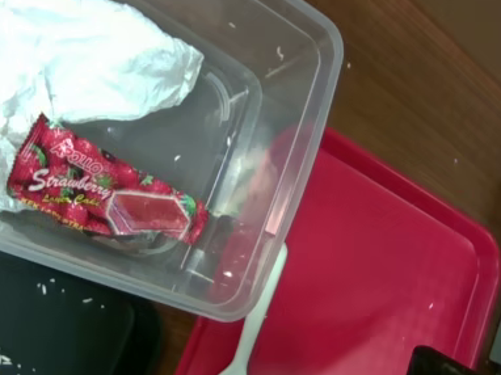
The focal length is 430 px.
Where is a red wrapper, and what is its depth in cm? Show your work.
Pixel: (104, 189)
Edges: (18, 150), (189, 245)
Apparent size = √((189 - 18)² + (245 - 150)²) = 196 px
Actual size ≈ 13.2 cm
Depth = focal length × actual size / apparent size = 430 × 13.2 / 196 = 29.0 cm
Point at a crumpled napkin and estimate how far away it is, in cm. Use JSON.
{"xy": [45, 59], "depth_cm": 26.6}
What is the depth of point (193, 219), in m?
0.312
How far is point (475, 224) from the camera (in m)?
0.423
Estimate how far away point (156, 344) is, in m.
0.315
